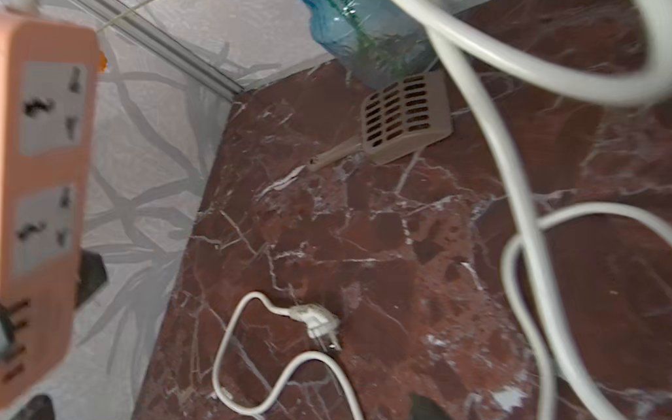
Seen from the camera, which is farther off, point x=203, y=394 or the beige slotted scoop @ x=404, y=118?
Point x=203, y=394
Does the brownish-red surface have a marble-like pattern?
Yes, it has pale veins.
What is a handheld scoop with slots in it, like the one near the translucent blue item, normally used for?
It is normally used for sifting clumps and waste out of cat litter.
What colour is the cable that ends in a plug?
The cable with the plug is white.
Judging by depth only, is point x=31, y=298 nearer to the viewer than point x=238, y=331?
Yes
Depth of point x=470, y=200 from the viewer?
45.5 cm
